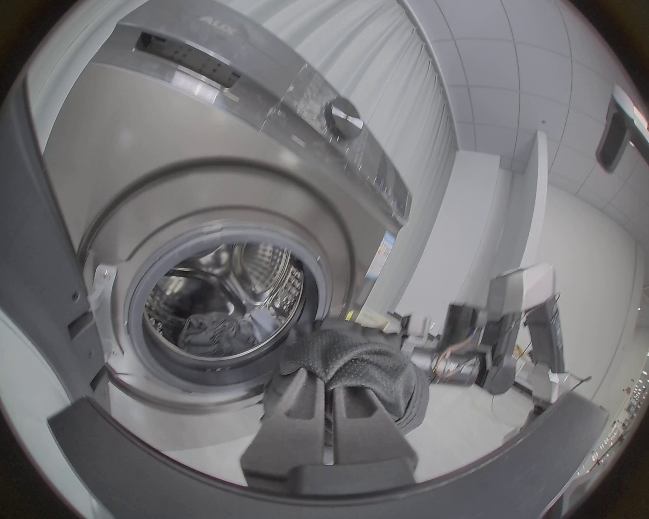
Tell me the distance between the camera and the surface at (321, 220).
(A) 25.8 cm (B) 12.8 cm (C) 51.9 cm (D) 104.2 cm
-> (A) 25.8 cm
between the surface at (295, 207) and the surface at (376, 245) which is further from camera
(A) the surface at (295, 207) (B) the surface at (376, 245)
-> (B) the surface at (376, 245)
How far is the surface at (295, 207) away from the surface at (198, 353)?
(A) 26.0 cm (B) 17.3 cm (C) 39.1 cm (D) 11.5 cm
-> (C) 39.1 cm
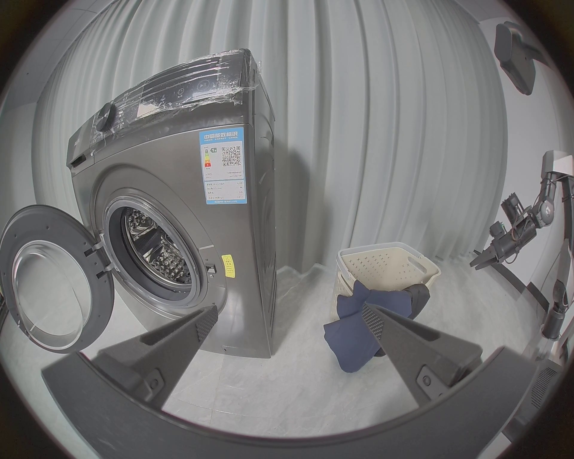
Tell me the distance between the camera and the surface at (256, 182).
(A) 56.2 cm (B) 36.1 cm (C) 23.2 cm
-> (C) 23.2 cm
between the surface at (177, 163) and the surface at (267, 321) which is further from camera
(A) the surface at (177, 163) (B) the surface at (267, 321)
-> (B) the surface at (267, 321)
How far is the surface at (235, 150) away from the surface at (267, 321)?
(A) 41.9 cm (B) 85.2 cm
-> (A) 41.9 cm
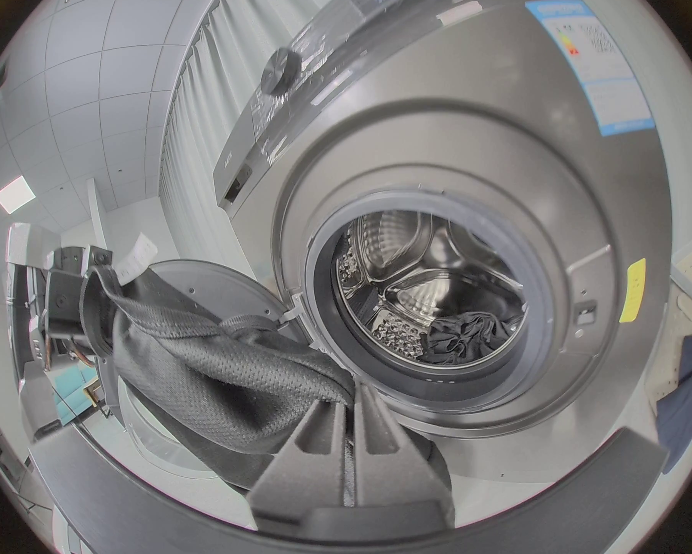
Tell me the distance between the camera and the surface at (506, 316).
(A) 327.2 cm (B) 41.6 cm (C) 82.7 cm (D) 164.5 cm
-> (B) 41.6 cm
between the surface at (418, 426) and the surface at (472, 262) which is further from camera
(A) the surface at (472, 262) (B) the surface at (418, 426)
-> (A) the surface at (472, 262)
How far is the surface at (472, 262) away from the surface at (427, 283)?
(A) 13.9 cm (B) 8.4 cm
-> (A) 13.9 cm
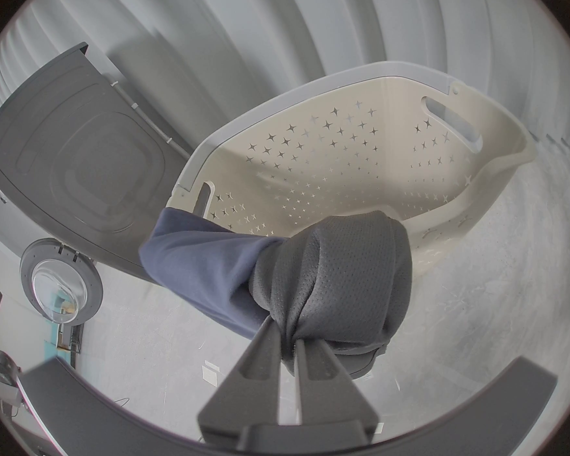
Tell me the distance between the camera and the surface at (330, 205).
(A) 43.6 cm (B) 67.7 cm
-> (A) 43.6 cm
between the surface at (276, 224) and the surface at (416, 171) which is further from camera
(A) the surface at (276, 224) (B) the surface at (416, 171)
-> (A) the surface at (276, 224)
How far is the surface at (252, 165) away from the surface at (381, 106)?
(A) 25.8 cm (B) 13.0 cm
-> (A) 25.8 cm
